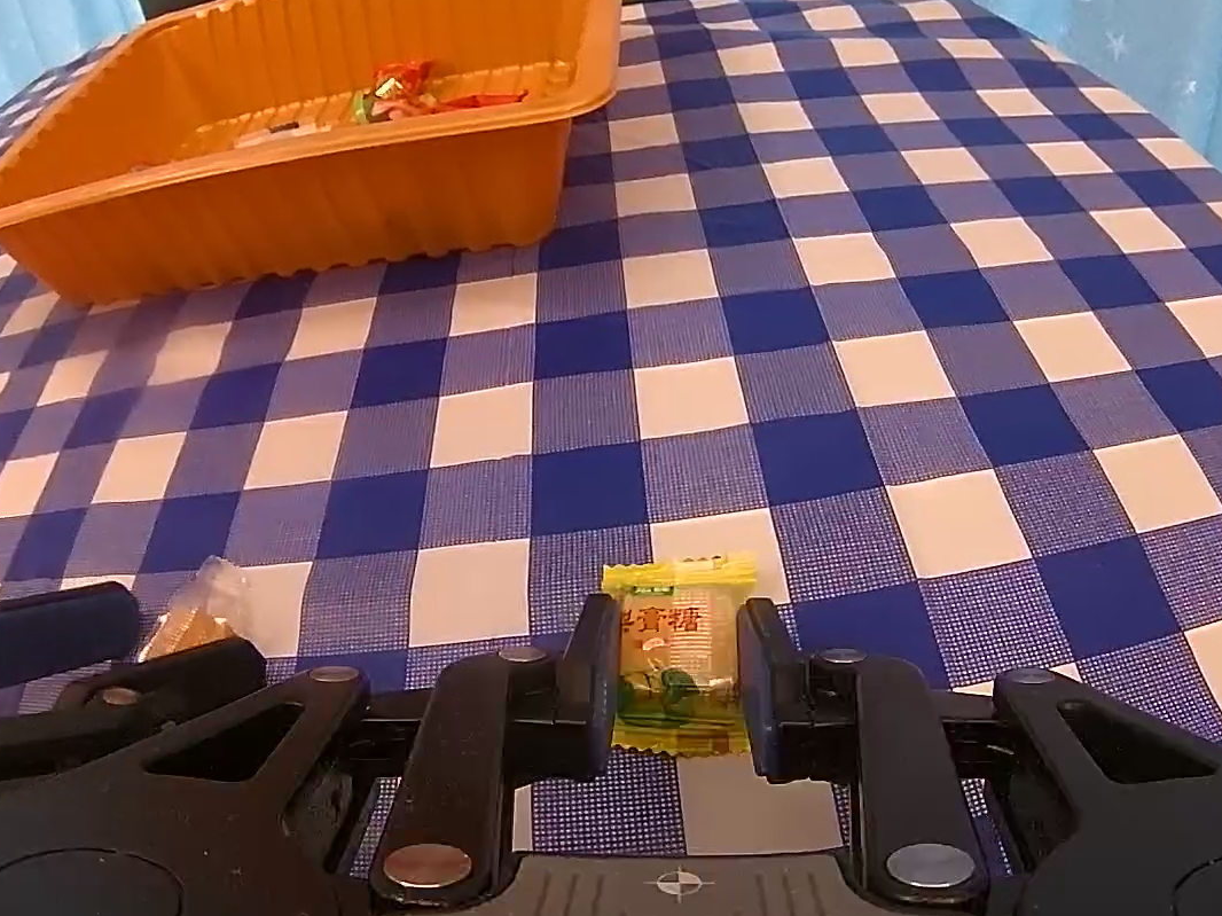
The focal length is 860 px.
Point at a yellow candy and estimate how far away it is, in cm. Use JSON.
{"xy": [678, 658], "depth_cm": 13.1}
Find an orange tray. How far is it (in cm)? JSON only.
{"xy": [245, 217], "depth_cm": 26.5}
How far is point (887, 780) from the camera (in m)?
0.069
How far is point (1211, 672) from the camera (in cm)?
15.5
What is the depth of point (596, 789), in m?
0.154
